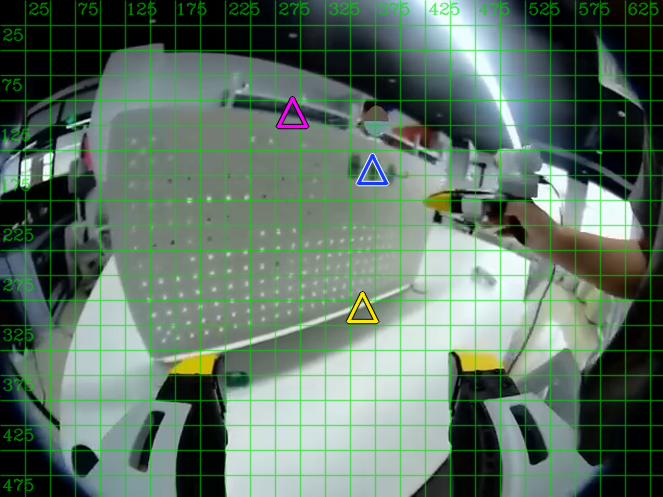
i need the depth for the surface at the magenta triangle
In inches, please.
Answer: approximately 91.3 inches
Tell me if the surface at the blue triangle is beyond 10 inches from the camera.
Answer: yes
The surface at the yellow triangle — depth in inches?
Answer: approximately 20.7 inches
